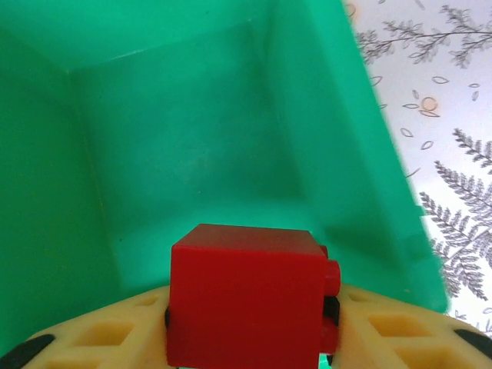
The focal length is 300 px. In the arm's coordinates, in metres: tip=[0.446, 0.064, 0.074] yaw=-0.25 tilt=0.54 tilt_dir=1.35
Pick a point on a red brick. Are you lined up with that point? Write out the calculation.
Red brick: at (246, 296)
Going straight down, the gripper lands at: (252, 298)
Offset right in the picture ≈ -0.001 m
Offset up in the picture ≈ 0.007 m
Picture right, in the arm's axes = (cos(yaw), sin(yaw)) = (cos(-0.25), sin(-0.25)) = (0.969, -0.247)
Picture up, in the arm's axes = (-sin(yaw), cos(yaw)) = (0.247, 0.969)
Move = offset right × picture right + offset up × picture up = -0.001 × (0.969, -0.247) + 0.007 × (0.247, 0.969) = (0.001, 0.007) m
Target = tip + move = (0.446, 0.064) + (0.001, 0.007) = (0.447, 0.071) m
Length of the move = √(0.001² + 0.007²) = 0.007 m
Lined up (within 0.02 m)? 0.007 < 0.02, so yes
